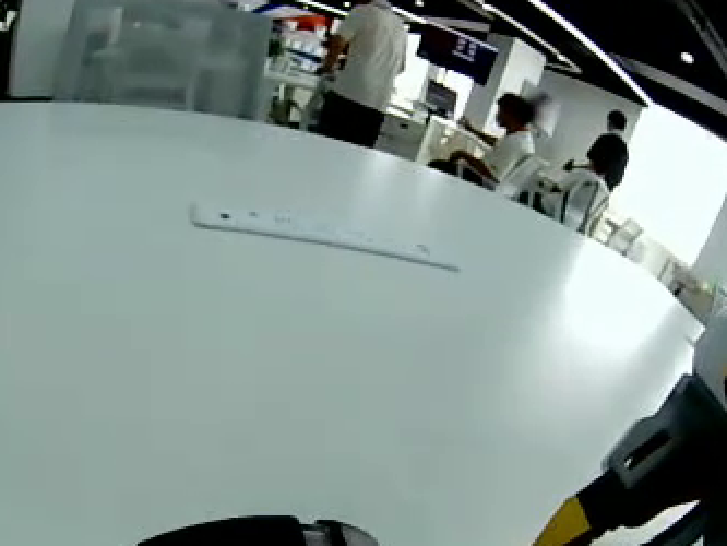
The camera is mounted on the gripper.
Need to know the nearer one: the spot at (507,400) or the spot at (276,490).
The closer one is the spot at (276,490).
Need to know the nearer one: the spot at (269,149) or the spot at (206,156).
The closer one is the spot at (206,156).
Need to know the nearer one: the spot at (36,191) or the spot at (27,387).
The closer one is the spot at (27,387).
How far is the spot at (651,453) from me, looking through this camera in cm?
It's roughly 19.1 centimeters from the lens.
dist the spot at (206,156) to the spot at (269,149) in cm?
Straight line: 13.5 centimeters.
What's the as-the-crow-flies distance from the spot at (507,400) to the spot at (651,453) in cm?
About 12.0 centimeters.
